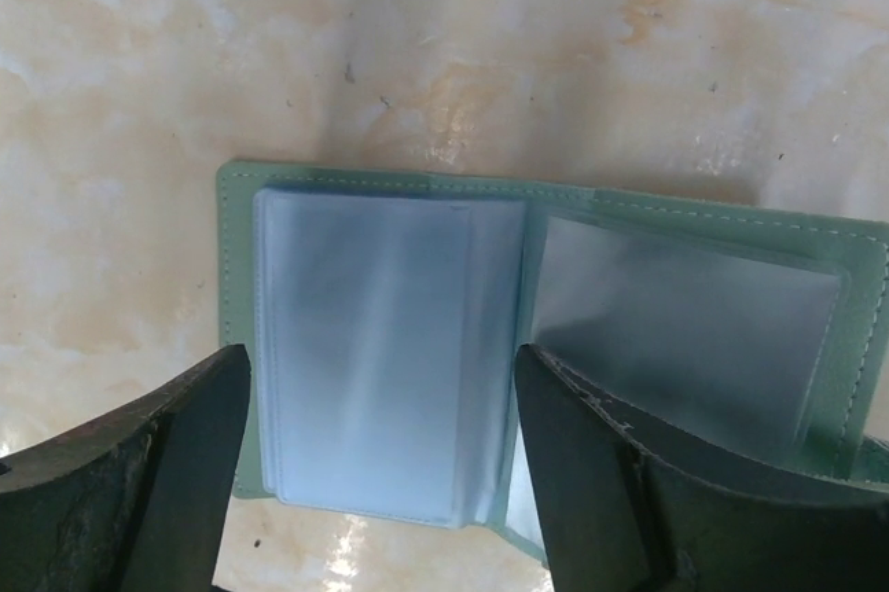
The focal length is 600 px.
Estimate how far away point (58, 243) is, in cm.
18.2
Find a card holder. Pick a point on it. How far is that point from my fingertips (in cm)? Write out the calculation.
Where the fingertips would meet: pixel (381, 356), depth: about 14.9 cm
Card holder: pixel (719, 305), depth: about 12.1 cm
Forward = object depth - fingertip depth = 12.1 - 14.9 = -2.8 cm
Right of the fingertips: about 7.0 cm
Down from the fingertips: about -1.4 cm
Total distance = sqrt(forward^2 + right^2 + down^2) = sqrt((-2.8)^2 + 7.0^2 + (-1.4)^2) = 7.7 cm
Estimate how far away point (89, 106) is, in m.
0.168
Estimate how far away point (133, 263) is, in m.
0.179
